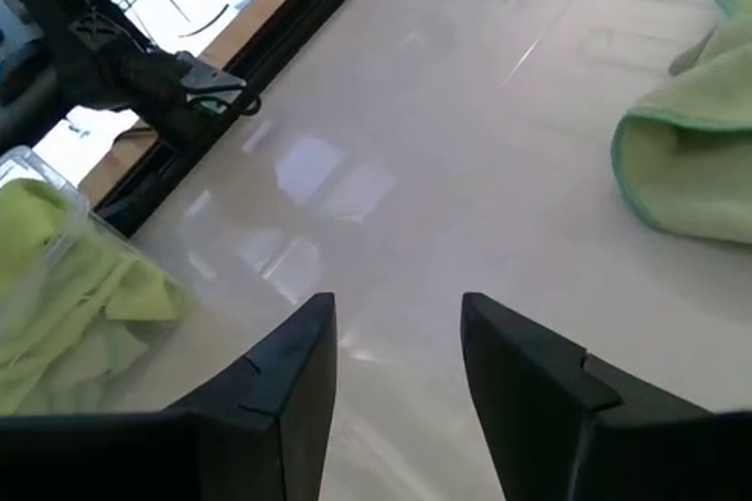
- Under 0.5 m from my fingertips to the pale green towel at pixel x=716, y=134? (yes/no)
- yes
